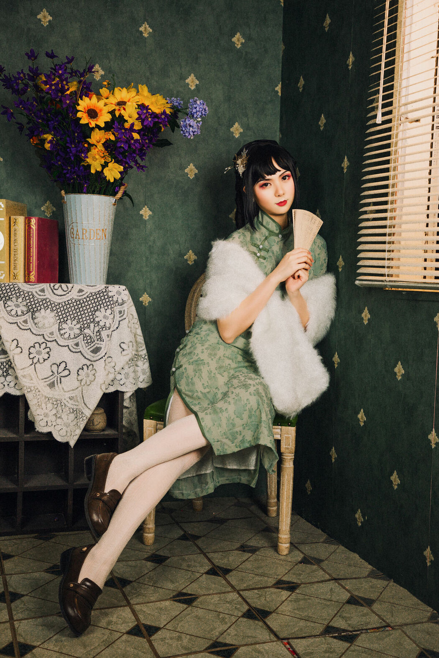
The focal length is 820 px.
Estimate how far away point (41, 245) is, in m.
2.72
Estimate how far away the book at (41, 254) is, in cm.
274.0
